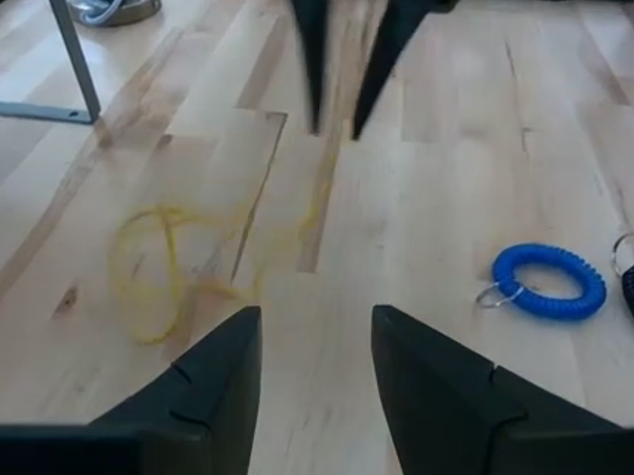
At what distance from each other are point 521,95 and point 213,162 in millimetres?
262

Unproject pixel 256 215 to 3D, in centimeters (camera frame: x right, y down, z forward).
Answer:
(-3.8, -1.3, 29.8)

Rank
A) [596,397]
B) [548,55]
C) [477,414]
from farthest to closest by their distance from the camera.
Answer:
[548,55] → [596,397] → [477,414]

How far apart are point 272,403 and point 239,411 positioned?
0.150m

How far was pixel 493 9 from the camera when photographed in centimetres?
53.3

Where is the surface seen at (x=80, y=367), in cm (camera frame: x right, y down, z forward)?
(-11.4, 6.2, 22.1)

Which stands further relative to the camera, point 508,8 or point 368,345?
point 508,8

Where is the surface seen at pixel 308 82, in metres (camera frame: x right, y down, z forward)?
(-0.004, -0.063, 0.195)

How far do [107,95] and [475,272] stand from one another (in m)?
0.318

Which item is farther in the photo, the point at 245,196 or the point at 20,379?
the point at 245,196

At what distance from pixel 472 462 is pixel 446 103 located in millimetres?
369

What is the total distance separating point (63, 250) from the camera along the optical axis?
0.271 m

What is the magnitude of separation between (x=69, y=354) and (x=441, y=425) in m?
0.208

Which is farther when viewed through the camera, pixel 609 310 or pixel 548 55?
pixel 548 55

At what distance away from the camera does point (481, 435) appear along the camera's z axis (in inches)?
2.53

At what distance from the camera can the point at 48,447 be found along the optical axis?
33mm

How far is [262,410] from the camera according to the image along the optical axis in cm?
21.3

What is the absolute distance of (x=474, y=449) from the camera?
66 millimetres

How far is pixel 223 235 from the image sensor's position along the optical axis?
11.24 inches

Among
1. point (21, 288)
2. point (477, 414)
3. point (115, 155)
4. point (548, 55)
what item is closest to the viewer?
point (477, 414)

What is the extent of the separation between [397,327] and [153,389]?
0.048 metres

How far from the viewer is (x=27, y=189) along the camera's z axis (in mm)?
306

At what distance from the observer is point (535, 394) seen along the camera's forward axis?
0.070m
